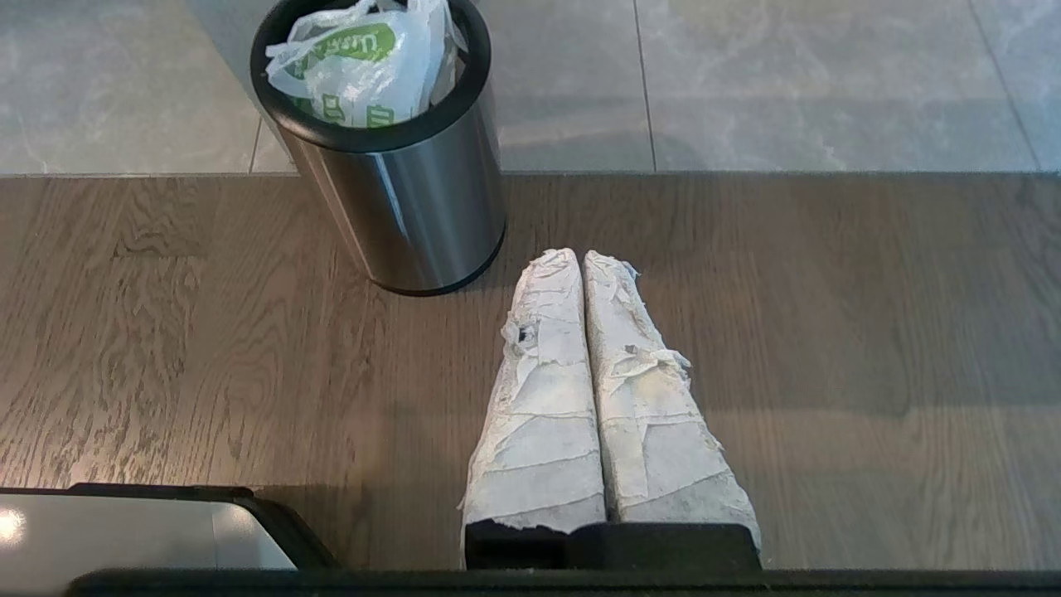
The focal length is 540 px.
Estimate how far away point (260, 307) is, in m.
0.722
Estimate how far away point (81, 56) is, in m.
0.858
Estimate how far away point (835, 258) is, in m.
0.776
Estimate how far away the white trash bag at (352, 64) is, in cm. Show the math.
Physical size ≈ 15.2 cm
Endpoints: (268, 64), (453, 64)
Size in pixels = 453 − 268 = 185 px
Depth = focal length × physical size / size in pixels = 540 × 15.2 / 185 = 44.4 cm
